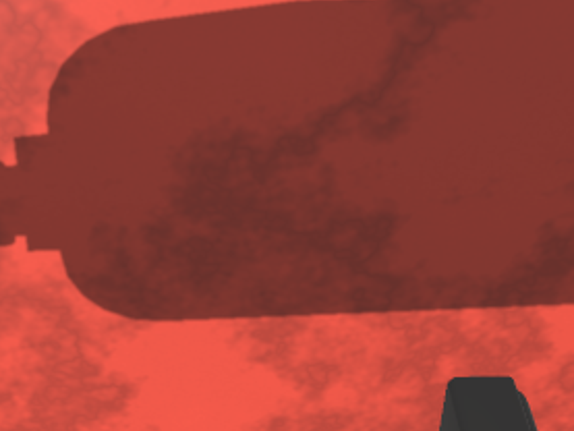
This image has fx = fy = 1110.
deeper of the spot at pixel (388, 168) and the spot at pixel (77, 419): The spot at pixel (77, 419)
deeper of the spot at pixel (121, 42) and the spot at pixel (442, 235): The spot at pixel (442, 235)
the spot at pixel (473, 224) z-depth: 18.2 cm
